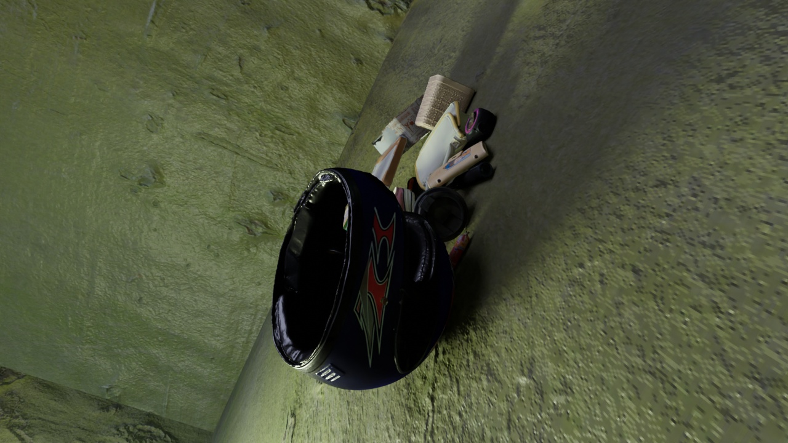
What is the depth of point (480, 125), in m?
1.001
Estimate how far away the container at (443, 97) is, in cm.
122.5
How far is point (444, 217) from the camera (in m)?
0.931
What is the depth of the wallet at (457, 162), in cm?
99.7
